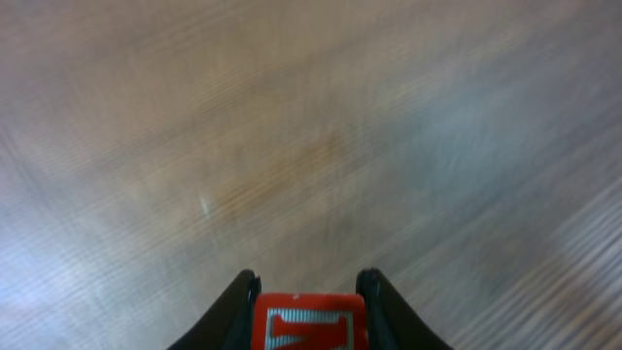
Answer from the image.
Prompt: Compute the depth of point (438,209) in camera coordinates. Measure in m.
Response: Roughly 0.196 m.

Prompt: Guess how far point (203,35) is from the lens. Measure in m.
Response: Estimated at 0.187 m.

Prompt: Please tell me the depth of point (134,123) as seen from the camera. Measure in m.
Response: It's about 0.173 m away.

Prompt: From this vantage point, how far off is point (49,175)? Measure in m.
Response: The camera is 0.161 m from point (49,175).

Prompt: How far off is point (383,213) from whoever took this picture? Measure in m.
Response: Looks like 0.189 m.

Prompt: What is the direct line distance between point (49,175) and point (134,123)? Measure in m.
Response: About 0.049 m.

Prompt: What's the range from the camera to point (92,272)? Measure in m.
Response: Around 0.158 m.

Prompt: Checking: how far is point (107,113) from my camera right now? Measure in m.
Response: Around 0.171 m.

